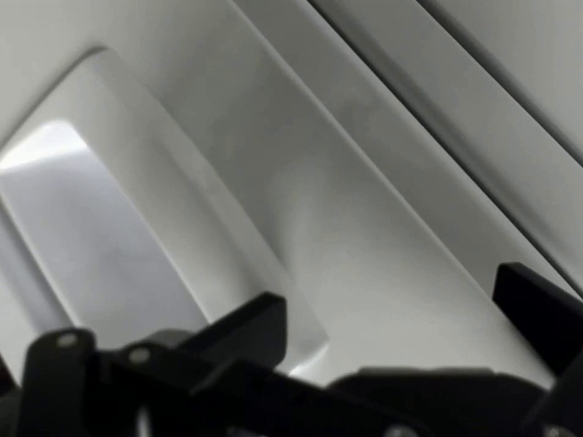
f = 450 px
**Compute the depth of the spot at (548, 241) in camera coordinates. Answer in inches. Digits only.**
10.0

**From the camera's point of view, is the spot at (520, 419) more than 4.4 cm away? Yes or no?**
yes

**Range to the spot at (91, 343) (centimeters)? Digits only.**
10.1

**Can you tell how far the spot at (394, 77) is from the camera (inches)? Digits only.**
10.9

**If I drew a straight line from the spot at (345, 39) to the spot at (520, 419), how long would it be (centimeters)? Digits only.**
25.3

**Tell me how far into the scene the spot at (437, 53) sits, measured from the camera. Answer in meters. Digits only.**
0.269

